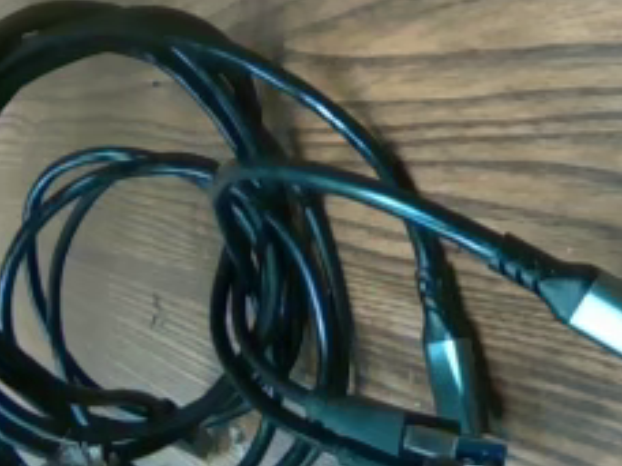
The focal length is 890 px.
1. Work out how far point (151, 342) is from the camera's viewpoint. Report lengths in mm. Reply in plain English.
About 355 mm from the camera.
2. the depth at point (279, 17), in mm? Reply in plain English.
I'd say 231 mm.
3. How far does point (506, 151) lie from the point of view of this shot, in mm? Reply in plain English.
Estimated at 173 mm.
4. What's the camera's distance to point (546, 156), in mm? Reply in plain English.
About 165 mm from the camera.
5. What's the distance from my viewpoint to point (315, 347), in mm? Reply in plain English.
230 mm from the camera.
